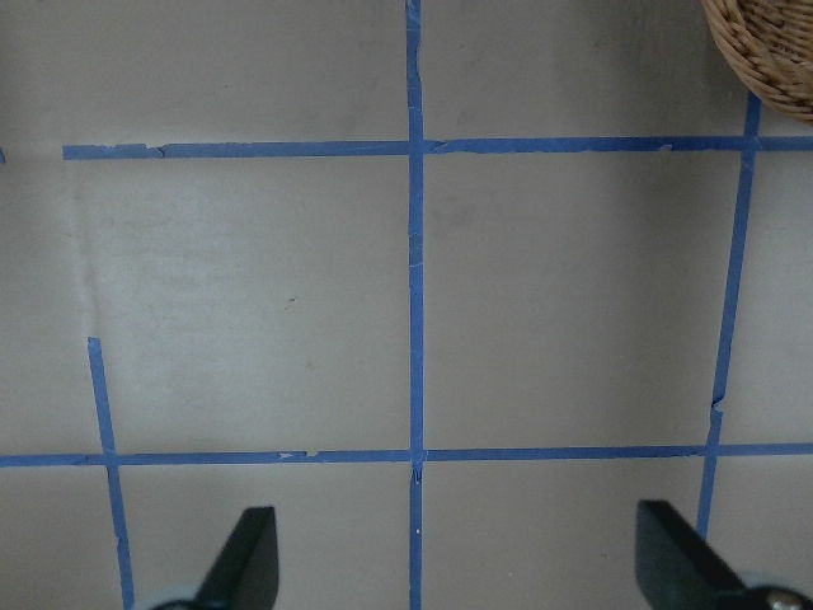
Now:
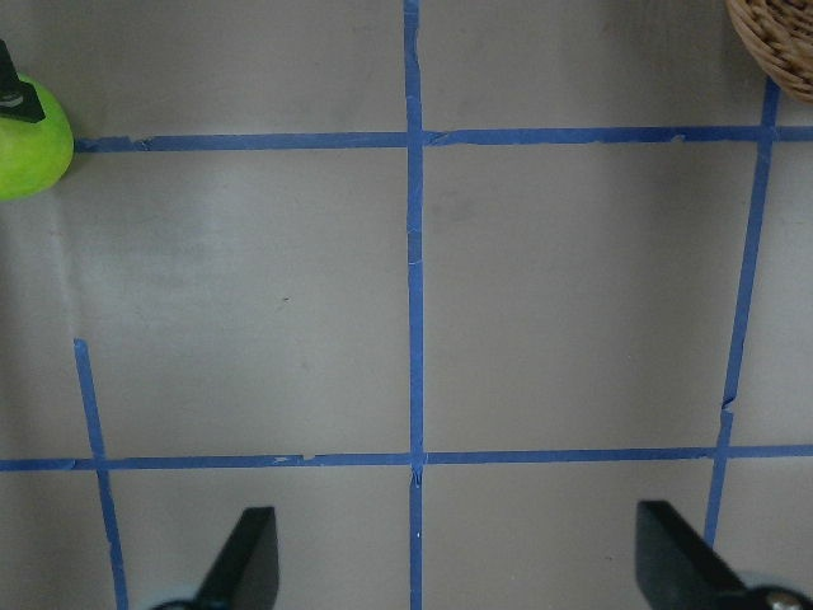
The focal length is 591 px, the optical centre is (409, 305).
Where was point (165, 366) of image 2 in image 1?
[175, 364]
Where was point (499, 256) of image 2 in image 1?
[496, 259]
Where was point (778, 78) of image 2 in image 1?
[756, 90]
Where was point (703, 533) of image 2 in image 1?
[698, 531]
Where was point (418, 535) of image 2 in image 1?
[418, 532]
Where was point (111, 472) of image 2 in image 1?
[120, 467]
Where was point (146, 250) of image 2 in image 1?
[159, 252]
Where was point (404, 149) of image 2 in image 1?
[406, 157]
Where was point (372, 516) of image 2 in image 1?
[373, 513]
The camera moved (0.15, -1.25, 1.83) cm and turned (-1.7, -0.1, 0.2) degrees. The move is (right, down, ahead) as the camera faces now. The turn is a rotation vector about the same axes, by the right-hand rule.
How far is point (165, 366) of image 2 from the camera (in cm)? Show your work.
Match in image 1: (175, 364)
Lens distortion: small
Without the rotation = (175, 364) rotated by (1.7, 0.1, -0.2) degrees = (177, 347)
Parallax in y = 347 - 366 = -19 px
Pixels from centre = 347 - 305 = 42 px
Depth = (focal length * move down - pixels from centre * move ahead) / parallax = (591 * (-1.25) - 42 * 1.83) / (-19) = (-738.75 - 76.86) / (-19) = -815.61 / (-19) = 42.9 cm
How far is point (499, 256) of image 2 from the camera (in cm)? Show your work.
Match in image 1: (496, 259)
Lens distortion: small
Without the rotation = (496, 259) rotated by (1.7, 0.1, -0.2) degrees = (497, 241)
Parallax in y = 241 - 256 = -15 px
Pixels from centre = 241 - 305 = -64 px
Depth = (focal length * move down - pixels from centre * move ahead) / parallax = (591 * (-1.25) - (-64) * 1.83) / (-15) = (-738.75 - (-117.12)) / (-15) = -621.63 / (-15) = 41.4 cm
